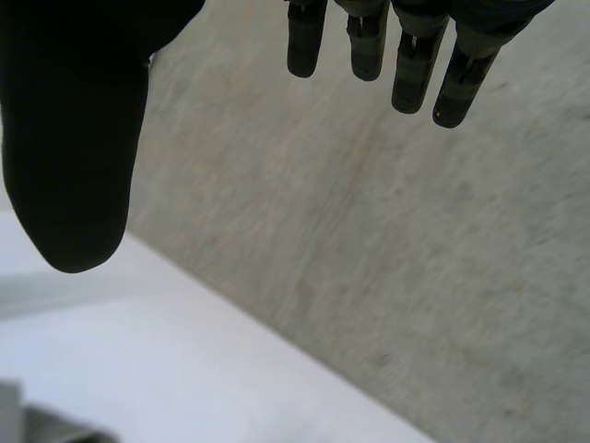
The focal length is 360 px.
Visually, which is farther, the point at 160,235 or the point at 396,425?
the point at 160,235

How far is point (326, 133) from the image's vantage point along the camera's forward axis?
70.3 cm

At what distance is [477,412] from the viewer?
1.898ft

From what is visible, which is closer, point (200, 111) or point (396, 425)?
point (396, 425)

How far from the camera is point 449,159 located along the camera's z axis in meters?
0.610

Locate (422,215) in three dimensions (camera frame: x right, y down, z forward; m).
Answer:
(0.225, -0.005, 0.625)

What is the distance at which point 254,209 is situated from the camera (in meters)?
0.761

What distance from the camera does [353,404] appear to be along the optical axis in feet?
1.959

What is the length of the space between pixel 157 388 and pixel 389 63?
25.12 inches

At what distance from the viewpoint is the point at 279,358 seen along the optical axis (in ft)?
2.098

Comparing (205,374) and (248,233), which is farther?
(248,233)

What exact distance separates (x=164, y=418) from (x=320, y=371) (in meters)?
0.318

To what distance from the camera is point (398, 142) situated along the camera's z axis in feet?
2.119

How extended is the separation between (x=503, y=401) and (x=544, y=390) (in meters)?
0.059

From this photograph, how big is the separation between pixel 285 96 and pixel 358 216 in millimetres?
289

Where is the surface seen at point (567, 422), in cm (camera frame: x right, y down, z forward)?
(40.5, 29.9, 53.0)

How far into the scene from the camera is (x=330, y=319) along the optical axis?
68.4cm

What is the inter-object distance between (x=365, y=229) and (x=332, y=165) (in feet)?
0.449

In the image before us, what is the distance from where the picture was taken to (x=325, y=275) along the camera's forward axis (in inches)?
27.24

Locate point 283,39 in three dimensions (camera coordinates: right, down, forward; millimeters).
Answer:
(-17, -372, 751)

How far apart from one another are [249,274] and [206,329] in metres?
0.160
